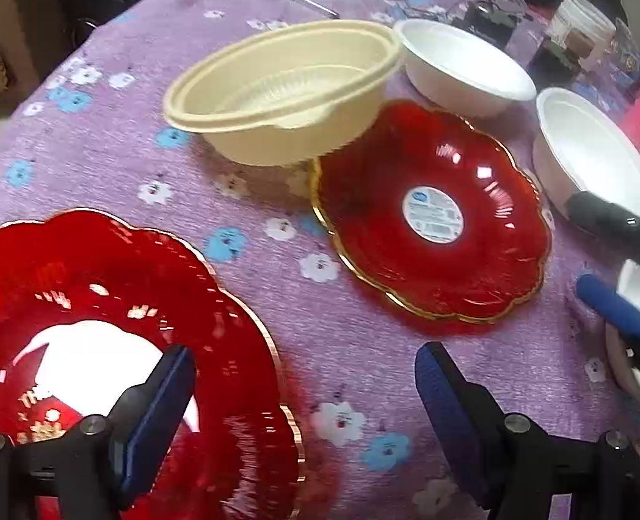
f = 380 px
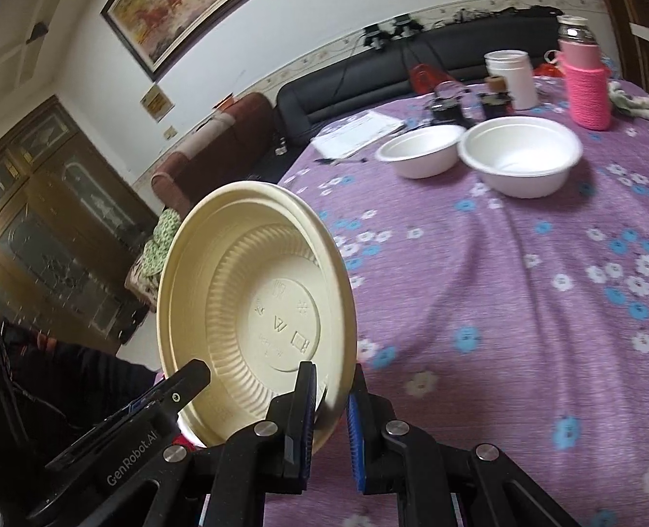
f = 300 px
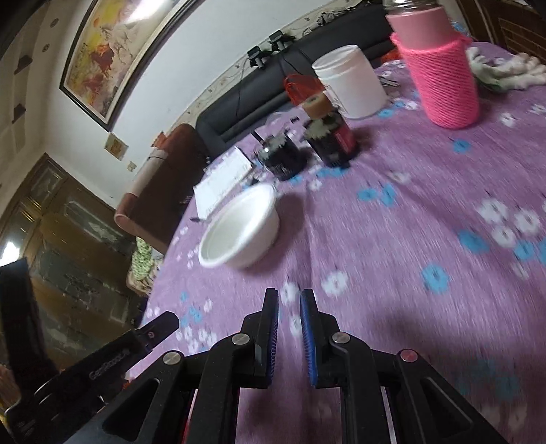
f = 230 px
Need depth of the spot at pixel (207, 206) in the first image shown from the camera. roughly 21.2 cm
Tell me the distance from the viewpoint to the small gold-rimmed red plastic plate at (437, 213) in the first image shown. roughly 23.8 cm
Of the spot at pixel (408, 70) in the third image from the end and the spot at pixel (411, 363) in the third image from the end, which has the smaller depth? the spot at pixel (411, 363) in the third image from the end
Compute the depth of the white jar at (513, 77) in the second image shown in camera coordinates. roughly 36.3 cm
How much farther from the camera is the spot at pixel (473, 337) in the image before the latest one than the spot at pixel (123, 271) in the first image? 5.0 cm
